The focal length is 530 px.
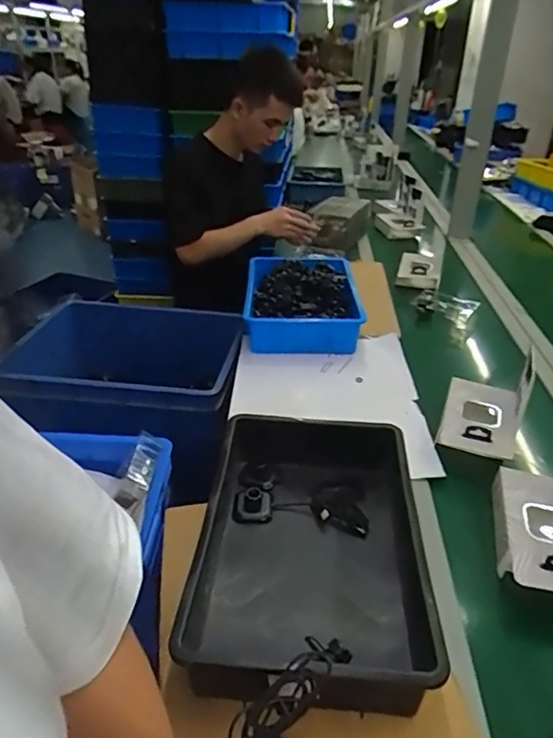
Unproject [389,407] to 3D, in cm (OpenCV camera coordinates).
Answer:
(22.4, 7.6, 106.2)

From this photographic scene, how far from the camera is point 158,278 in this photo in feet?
7.063

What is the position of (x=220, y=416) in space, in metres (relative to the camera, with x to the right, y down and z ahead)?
(-0.124, 0.105, 1.167)

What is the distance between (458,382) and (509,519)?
35.0 centimetres

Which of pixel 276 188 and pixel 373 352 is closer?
pixel 373 352

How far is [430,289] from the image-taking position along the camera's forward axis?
61.72 inches

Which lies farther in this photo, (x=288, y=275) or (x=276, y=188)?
(x=276, y=188)

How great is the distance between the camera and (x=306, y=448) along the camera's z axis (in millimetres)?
887

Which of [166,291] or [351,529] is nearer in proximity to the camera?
[351,529]

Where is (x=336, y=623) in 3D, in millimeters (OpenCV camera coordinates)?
(78, 329, 690)

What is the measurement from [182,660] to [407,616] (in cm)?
29.9

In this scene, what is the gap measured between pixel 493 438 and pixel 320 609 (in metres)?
0.416

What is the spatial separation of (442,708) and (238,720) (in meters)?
0.231

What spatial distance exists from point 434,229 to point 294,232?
2.183ft

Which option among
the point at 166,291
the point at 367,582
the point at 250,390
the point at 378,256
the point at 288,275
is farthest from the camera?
the point at 166,291

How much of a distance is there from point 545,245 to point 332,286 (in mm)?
1264

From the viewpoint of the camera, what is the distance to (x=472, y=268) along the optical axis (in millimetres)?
1821

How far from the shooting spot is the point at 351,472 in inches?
33.33

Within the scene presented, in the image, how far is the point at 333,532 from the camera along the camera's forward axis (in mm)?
785

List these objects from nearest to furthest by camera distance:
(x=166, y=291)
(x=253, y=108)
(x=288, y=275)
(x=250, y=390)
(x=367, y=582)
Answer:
(x=367, y=582) → (x=250, y=390) → (x=288, y=275) → (x=253, y=108) → (x=166, y=291)

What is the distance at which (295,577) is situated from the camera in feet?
2.442

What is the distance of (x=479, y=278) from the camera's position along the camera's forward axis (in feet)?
5.801

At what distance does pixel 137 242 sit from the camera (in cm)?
218.7
